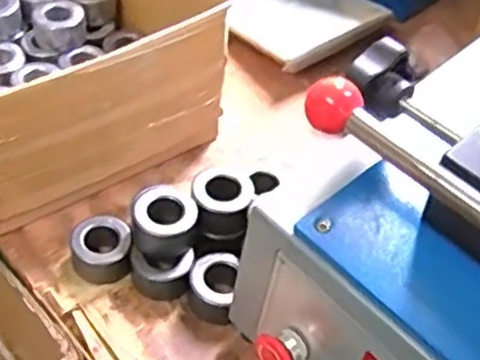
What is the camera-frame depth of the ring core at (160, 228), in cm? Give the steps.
Edges: (164, 185), (164, 262)
True span across the view ~ 7.5 cm
Span in the image = 262 - 185 = 77 px
Focal length ~ 680 px
Distance = focal length * true span / span in the image = 680 * 7.5 / 77 = 66.2 cm
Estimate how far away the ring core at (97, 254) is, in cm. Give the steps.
Edges: (100, 215), (100, 284)
True span across the view ~ 7.0 cm
Span in the image = 284 - 215 = 69 px
Distance = focal length * true span / span in the image = 680 * 7.0 / 69 = 69.0 cm
